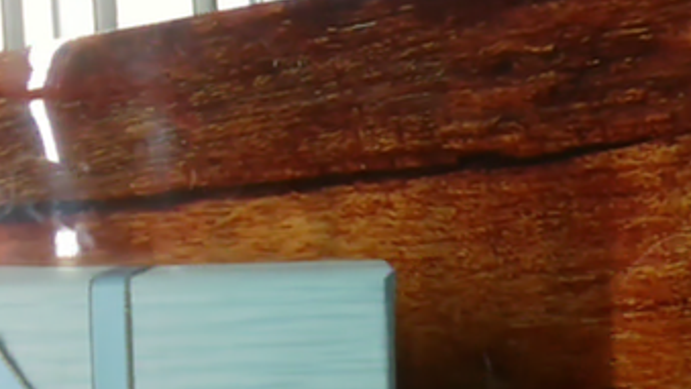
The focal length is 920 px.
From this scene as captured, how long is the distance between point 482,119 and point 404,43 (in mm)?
36

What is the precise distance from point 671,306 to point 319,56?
0.143 m

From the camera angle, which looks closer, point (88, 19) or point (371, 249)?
point (371, 249)

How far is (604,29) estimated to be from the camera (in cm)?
28.3

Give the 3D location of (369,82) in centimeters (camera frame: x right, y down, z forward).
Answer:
(0.8, -3.7, 31.1)

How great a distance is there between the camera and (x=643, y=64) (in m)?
0.279

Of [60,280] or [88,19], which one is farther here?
[88,19]

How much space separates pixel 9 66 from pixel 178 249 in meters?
0.096

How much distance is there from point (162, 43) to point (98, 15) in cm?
2.9

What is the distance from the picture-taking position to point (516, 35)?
29.3 centimetres

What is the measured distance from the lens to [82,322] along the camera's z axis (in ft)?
0.689

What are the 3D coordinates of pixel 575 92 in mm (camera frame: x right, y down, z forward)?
(72, -32, 286)

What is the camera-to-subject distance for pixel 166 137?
1.112 ft

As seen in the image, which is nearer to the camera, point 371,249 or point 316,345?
point 316,345

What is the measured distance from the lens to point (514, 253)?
0.293m

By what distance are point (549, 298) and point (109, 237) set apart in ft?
0.535

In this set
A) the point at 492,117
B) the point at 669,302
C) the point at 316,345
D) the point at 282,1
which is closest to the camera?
the point at 316,345

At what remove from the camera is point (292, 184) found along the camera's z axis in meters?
0.322

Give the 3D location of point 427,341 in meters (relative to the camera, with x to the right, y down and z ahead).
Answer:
(0.027, 0.049, 0.304)

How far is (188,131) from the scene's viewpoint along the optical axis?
33.6 cm

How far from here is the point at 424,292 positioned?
11.99 inches

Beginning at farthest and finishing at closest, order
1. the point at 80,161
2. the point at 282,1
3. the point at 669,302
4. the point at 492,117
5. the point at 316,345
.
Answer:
the point at 80,161
the point at 282,1
the point at 492,117
the point at 669,302
the point at 316,345

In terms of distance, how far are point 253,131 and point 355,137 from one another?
38 millimetres
